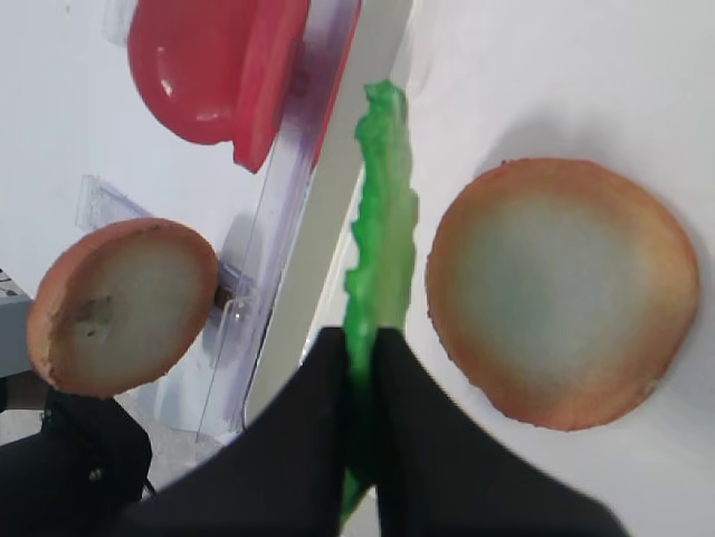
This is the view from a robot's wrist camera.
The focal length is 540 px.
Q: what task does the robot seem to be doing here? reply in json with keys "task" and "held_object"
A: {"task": "putting together a toy burger or sandwich", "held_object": "wavy green piece that looks like toy lettuce"}
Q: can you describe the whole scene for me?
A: a dark gripper at the bottom is holding a thin, wavy green piece over a white surface. there's a round bun-like piece with a brown rim on the right and a similar one on the left. a shiny red object sits near the top left, by a clear plastic edge.
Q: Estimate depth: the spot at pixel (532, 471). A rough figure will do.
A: 7 cm.
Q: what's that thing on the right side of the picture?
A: it's a round, bun-like piece with a brown edge and a pale flat face.
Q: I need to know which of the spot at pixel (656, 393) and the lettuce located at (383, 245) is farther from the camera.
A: The spot at pixel (656, 393).
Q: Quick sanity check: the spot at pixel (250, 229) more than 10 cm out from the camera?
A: Yep.
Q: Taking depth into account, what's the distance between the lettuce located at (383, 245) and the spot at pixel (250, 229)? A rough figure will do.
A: 19 cm.
